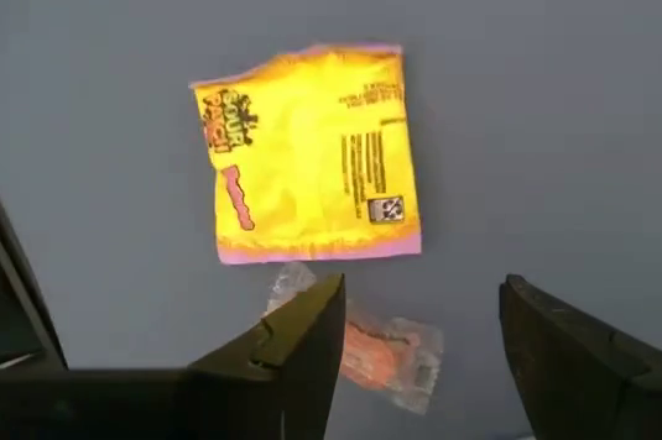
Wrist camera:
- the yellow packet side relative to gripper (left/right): left
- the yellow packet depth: 14.0 cm
